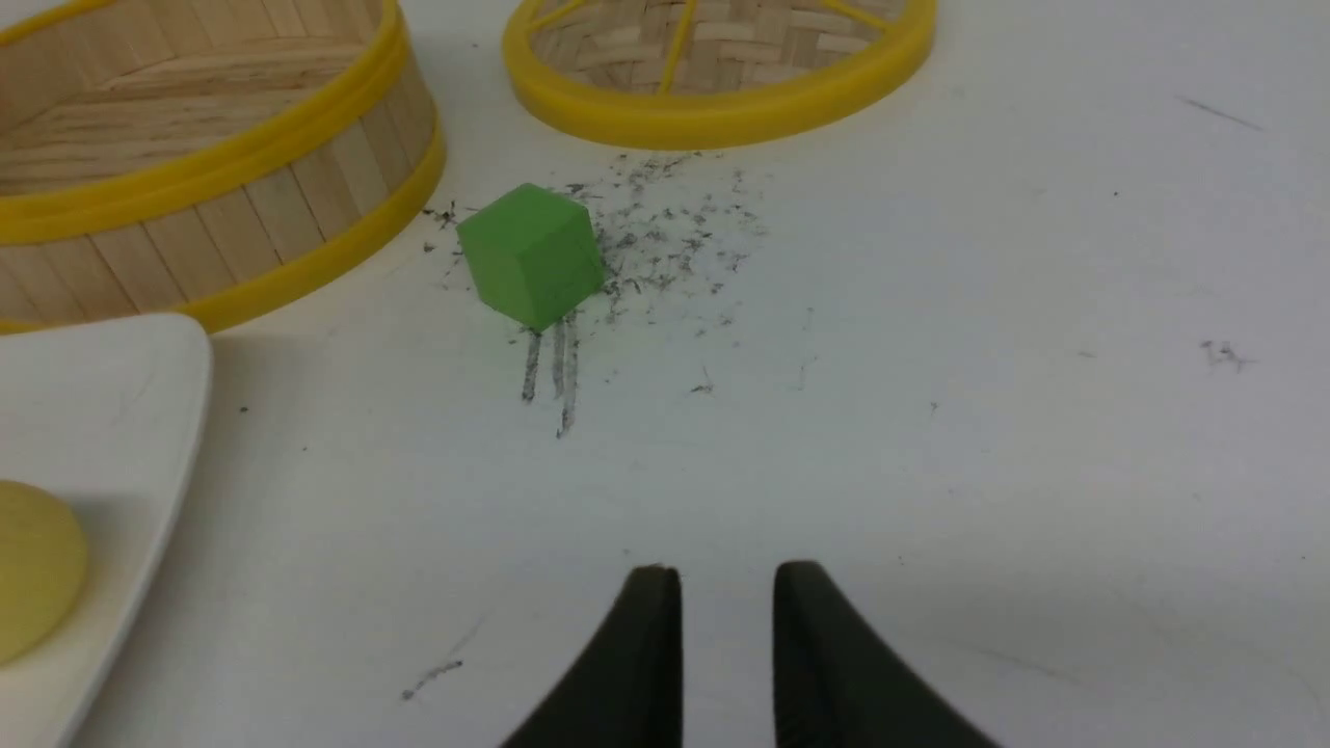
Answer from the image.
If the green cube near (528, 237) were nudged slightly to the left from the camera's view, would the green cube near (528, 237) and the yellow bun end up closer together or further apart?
Closer together.
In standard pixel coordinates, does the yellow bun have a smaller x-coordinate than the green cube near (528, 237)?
Yes.
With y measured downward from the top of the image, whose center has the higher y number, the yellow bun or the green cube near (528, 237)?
The yellow bun.
